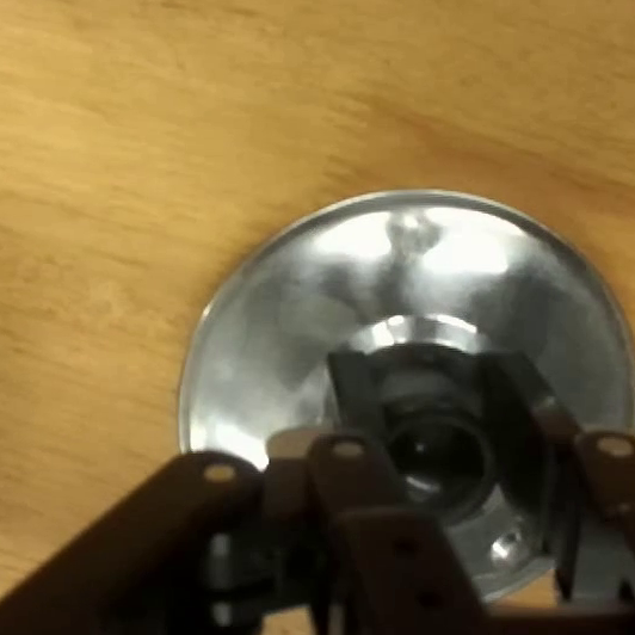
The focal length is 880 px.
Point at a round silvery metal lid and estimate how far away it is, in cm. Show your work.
Location: (415, 265)
Edges: (192, 343), (615, 299)
Size in the image = √((615 − 192)² + (343 − 299)²) = 425 px
Real size ≈ 8.8 cm
Distance from the camera = focal length × real size / size in the image = 880 × 8.8 / 425 = 18.2 cm
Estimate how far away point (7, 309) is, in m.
0.189
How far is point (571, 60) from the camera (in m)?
0.174
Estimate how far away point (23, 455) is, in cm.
19.9
